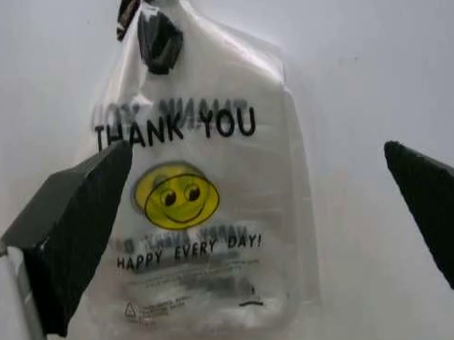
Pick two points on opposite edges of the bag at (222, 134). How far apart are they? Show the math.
Real span ≈ 29.6 cm
Endpoints: (86, 143), (299, 130)
Span in pixels = √((299 - 86)² + (143 - 130)²) = 213 px
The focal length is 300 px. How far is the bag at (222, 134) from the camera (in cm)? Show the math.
Depth = focal length × real span / span in pixels = 300 × 29.6 / 213 = 41.7 cm
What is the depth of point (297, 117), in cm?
37.8
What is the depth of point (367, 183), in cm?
39.8
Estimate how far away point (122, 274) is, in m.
0.450
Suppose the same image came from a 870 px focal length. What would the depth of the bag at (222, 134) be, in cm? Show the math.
Depth = focal length × real span / span in pixels = 870 × 29.6 / 213 = 120.9 cm
